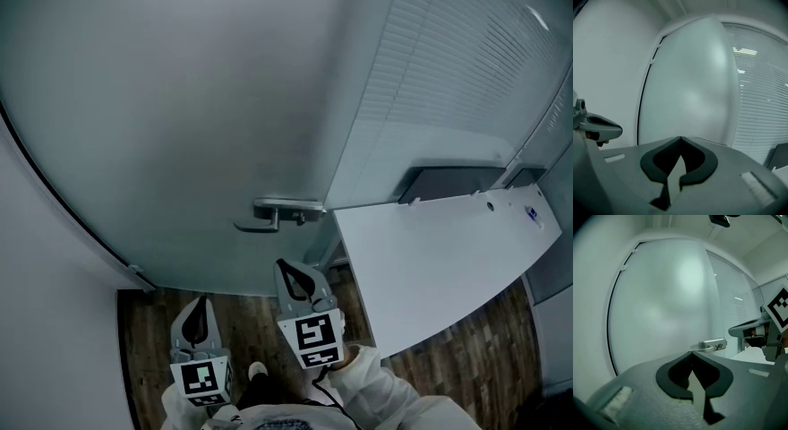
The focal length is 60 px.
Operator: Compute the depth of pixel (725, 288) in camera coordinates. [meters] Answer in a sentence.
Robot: It's 0.581m away.
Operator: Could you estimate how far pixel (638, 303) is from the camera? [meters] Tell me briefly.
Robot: Estimated at 0.429m.
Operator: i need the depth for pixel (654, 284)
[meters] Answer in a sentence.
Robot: I'd estimate 0.456m.
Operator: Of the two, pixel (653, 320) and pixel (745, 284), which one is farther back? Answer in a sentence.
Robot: The farther one is pixel (745, 284).
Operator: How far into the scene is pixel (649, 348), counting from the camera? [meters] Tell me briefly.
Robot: Close to 0.420m.
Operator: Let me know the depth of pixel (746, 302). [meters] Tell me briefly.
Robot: 0.651m.
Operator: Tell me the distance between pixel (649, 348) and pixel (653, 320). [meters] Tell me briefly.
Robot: approx 0.199m
